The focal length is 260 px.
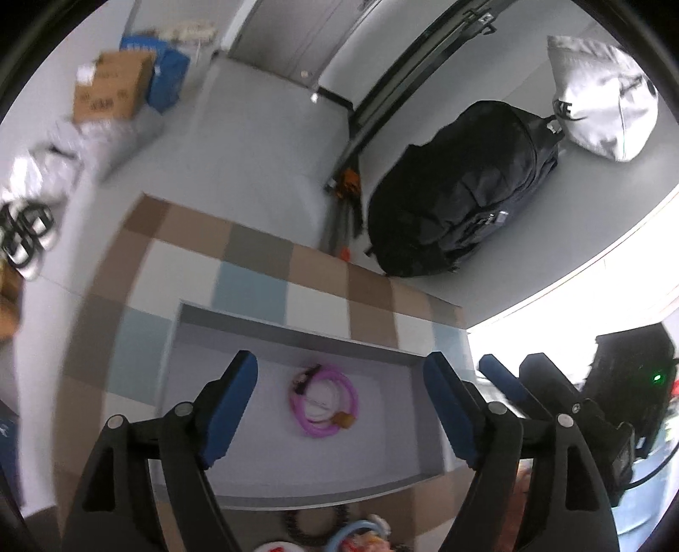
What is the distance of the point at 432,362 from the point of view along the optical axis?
9.9 cm

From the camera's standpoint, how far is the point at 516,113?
30.8cm

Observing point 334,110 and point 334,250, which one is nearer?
point 334,250

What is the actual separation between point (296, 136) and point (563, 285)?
1.34 meters

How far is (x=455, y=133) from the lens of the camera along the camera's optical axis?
0.41 m

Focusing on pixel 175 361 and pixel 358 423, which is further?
pixel 358 423

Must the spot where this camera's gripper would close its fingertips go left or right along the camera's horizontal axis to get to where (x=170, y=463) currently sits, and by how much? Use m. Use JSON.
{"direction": "left", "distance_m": 0.044}

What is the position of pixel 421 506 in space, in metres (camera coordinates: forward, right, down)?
(0.179, 0.080, 0.209)

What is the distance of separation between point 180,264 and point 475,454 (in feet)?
0.70

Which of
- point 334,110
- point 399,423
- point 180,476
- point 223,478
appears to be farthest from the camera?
point 334,110

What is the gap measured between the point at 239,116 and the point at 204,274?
4.209ft

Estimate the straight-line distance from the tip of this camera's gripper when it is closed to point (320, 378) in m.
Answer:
0.07

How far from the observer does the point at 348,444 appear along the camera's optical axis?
17.9cm

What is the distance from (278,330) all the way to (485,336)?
47.2 cm

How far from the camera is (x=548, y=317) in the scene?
37.0cm

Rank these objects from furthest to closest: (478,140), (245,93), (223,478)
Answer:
(245,93), (478,140), (223,478)

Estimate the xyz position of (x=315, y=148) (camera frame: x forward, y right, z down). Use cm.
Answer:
(124.1, -12.5, -74.9)

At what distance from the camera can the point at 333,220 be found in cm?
100.5

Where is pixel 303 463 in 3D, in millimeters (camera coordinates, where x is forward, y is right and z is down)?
(155, -25, 123)

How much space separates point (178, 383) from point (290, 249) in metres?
0.16

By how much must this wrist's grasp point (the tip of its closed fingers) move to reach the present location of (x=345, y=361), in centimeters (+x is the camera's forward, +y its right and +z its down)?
(5.4, 0.5, 1.7)

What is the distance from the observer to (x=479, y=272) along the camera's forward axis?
0.47m

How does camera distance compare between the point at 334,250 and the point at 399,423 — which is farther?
the point at 334,250

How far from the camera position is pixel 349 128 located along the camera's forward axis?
5.479 feet

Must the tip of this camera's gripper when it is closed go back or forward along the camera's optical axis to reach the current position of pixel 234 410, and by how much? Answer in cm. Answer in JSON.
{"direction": "back", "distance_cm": 4.9}

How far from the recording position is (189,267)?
0.18 meters

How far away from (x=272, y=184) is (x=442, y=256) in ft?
2.41
